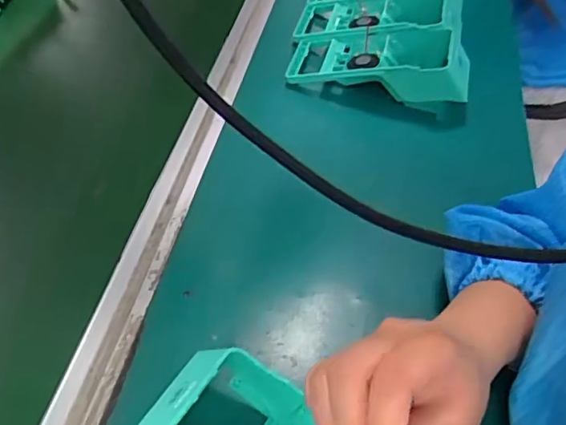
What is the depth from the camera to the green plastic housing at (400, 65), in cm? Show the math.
Opposite edges: (287, 66), (470, 65)
Actual size across the view ≈ 19.4 cm
Apparent size = √((470 - 287)² + (66 - 65)²) = 183 px
Focal length ≈ 550 px
Distance = focal length × actual size / apparent size = 550 × 19.4 / 183 = 58.3 cm
